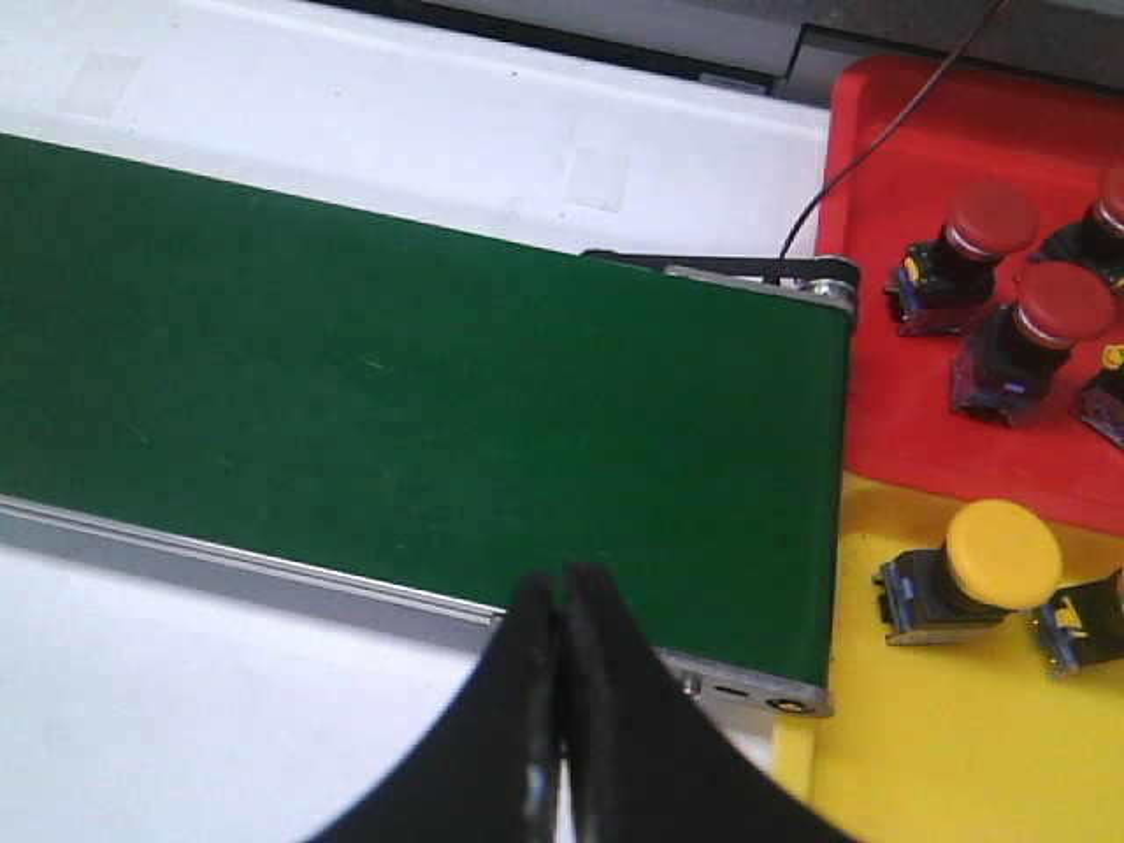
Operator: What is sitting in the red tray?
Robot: Red push buttons with black bases
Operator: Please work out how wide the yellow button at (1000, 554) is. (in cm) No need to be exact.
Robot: 4 cm, roughly.
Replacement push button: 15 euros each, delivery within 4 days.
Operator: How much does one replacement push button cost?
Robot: One replacement push button costs 15 euros.
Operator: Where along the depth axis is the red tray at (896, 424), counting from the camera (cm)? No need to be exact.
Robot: 40 cm from the camera.
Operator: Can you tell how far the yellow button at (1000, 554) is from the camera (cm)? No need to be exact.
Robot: Roughly 29 cm from the viewpoint.
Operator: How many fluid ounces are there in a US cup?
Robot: 8 fluid ounces
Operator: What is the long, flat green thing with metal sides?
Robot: A conveyor belt
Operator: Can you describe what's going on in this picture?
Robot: A dark gripper reaches in from the bottom edge over a white surface with a green conveyor belt on it. To the right, a red tray and a yellow tray hold push buttons with caps matching their tray's colour. A thin dark cable runs down from the top towards the end of the belt.
